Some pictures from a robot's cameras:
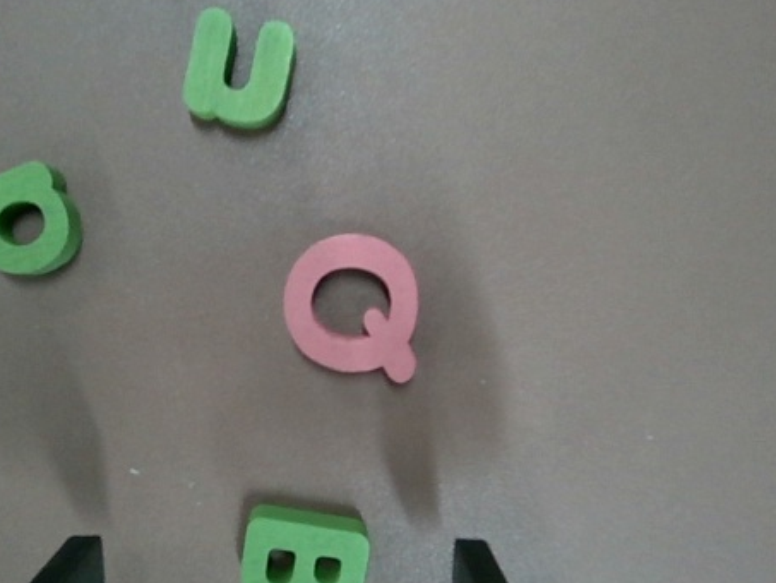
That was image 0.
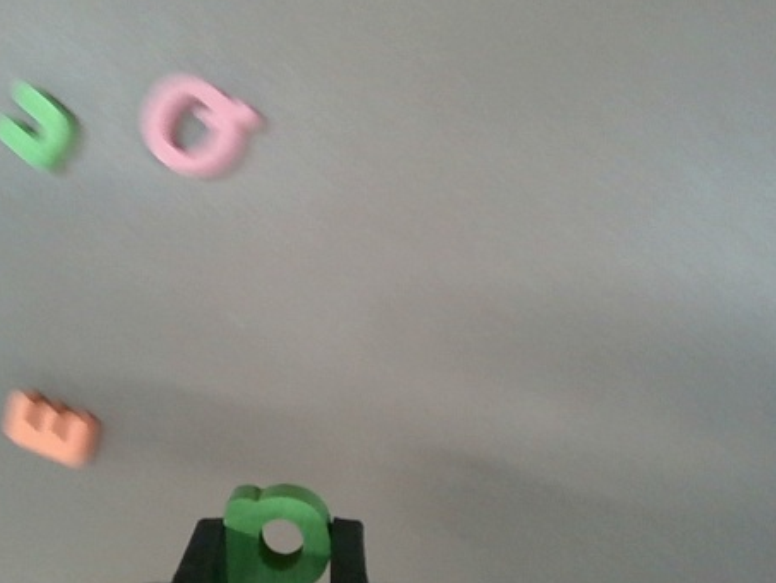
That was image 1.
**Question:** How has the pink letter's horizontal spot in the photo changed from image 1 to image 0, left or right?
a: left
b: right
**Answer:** b

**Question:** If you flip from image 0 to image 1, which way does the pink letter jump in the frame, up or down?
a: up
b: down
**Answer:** a

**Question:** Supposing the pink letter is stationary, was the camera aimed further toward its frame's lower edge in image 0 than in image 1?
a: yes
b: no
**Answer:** b

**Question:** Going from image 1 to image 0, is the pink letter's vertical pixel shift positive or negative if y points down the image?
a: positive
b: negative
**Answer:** a

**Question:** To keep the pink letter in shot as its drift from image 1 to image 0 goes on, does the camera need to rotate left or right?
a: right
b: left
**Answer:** a

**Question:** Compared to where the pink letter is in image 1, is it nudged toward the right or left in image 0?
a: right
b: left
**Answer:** a

